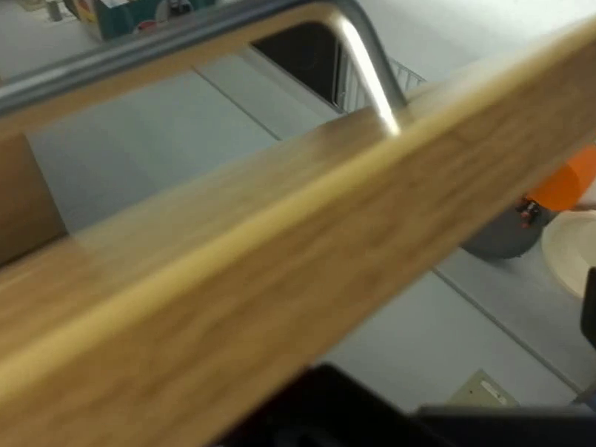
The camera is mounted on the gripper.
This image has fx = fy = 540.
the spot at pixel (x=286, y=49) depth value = 108.5 cm
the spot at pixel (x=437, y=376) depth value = 77.3 cm
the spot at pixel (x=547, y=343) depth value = 80.6 cm
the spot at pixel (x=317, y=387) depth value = 9.4 cm
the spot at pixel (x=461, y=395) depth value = 75.5 cm
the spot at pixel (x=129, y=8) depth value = 113.2 cm
